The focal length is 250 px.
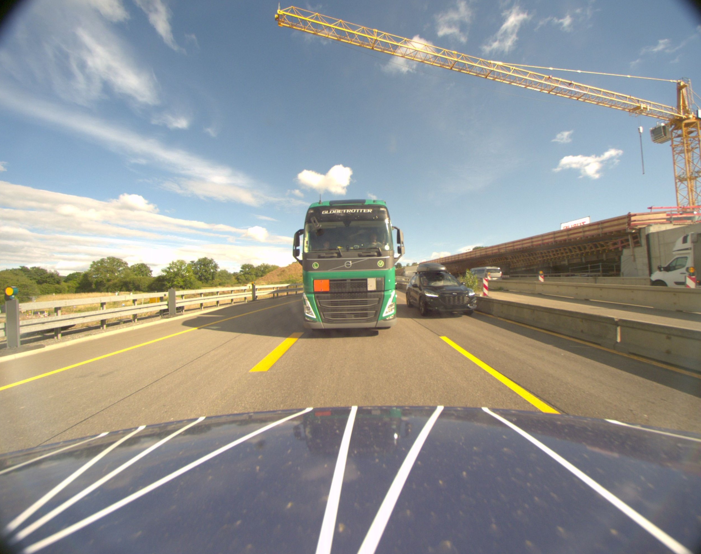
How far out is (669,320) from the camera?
294 inches

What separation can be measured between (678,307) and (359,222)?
36.3 ft

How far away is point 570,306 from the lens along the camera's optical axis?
10928 millimetres

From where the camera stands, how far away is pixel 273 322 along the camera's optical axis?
9935 millimetres

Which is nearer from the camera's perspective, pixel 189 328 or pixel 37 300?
pixel 189 328

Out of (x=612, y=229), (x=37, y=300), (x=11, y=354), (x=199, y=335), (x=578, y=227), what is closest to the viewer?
(x=11, y=354)

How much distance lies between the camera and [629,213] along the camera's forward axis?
70.2ft

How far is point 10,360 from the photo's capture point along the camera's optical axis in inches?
220

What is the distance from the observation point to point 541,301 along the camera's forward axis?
13.1 metres

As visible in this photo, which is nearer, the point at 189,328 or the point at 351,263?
the point at 351,263

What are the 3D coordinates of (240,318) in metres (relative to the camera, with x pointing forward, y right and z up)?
(11.14, -4.79, -1.83)

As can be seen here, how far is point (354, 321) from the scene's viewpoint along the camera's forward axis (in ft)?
20.2

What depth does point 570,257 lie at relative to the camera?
98.9ft

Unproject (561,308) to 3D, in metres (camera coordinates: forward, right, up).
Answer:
(10.66, 9.02, -1.34)

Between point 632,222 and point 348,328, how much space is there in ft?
94.5

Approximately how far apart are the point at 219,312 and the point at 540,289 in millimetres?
19361

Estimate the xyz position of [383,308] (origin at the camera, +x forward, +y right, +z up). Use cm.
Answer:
(650, 86, -82)

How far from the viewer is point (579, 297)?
497 inches

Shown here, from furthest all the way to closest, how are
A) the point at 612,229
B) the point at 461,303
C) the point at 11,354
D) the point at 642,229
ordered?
the point at 612,229, the point at 642,229, the point at 461,303, the point at 11,354

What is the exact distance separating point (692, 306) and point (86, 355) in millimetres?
17333

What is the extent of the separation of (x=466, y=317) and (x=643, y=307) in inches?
261

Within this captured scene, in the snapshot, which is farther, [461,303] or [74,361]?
[461,303]

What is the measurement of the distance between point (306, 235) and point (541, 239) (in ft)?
116
